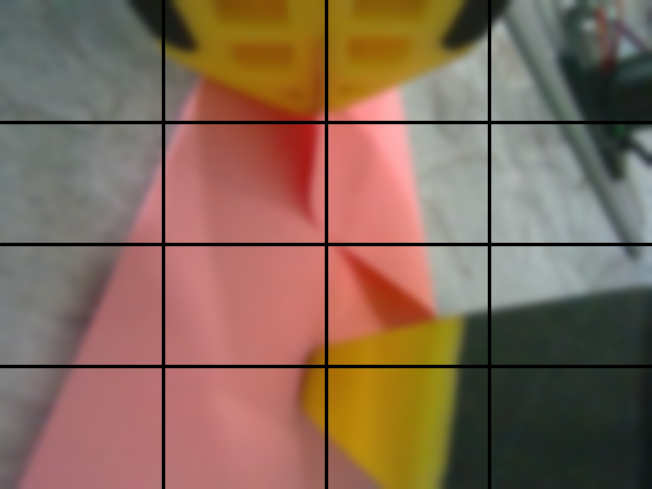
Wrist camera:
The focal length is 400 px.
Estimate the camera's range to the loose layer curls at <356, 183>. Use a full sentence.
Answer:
By my estimate, the loose layer curls at <356, 183> are 11.0 cm from the camera.
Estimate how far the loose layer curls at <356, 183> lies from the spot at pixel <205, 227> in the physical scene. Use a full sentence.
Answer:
The actual distance between the spot at pixel <205, 227> and the loose layer curls at <356, 183> is close to 4.7 cm.
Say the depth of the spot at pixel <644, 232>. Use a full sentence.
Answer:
The distance from the camera to the spot at pixel <644, 232> is 56.2 cm.
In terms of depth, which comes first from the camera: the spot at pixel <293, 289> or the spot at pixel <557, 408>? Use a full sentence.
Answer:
Checking the spot at pixel <293, 289> against the spot at pixel <557, 408>, the one with less depth is the spot at pixel <557, 408>.
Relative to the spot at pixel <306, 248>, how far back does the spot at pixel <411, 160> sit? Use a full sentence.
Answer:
Taking the spot at pixel <306, 248> as the reference, the spot at pixel <411, 160> is farther away by 3.6 cm.
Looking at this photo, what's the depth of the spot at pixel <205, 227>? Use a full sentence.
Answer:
The camera sees the spot at pixel <205, 227> at a depth of 7.8 cm.
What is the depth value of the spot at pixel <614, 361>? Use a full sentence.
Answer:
Relative to the camera, the spot at pixel <614, 361> sits at a depth of 6.6 cm.
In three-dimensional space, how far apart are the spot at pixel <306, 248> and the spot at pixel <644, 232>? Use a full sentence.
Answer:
The spot at pixel <306, 248> and the spot at pixel <644, 232> sit about 65.5 cm from each other.
